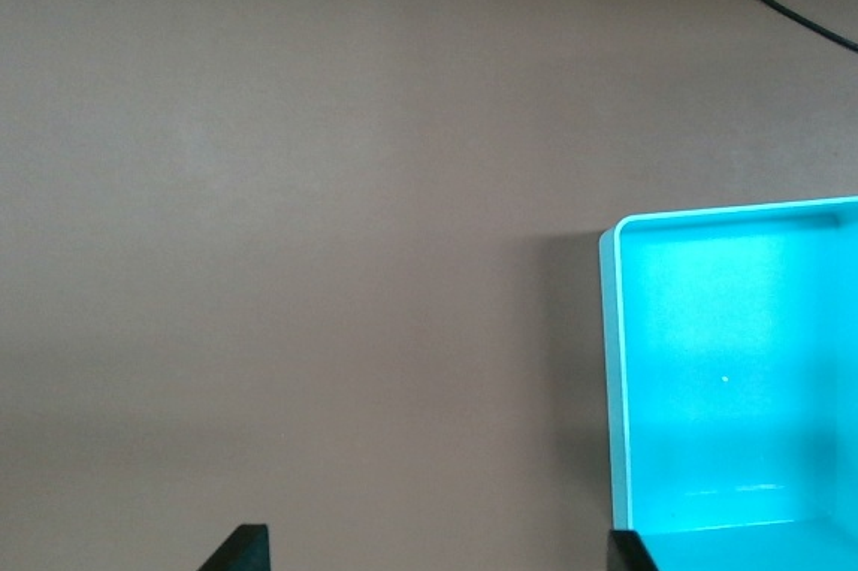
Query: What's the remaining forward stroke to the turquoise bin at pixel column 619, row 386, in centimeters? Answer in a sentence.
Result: Ignoring sideways offset, the turquoise bin at pixel column 619, row 386 is ahead of the fingertips along the approach axis by 29.6 centimeters.
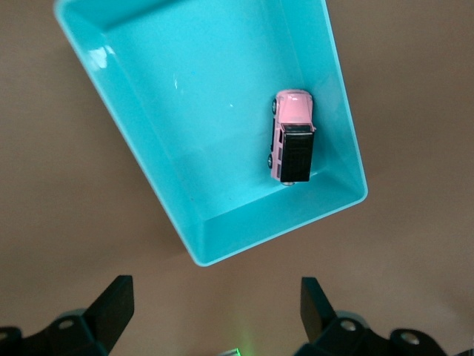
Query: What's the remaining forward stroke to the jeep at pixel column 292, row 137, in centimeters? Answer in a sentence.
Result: Ignoring sideways offset, the jeep at pixel column 292, row 137 is ahead of the fingertips along the approach axis by 22.3 centimeters.
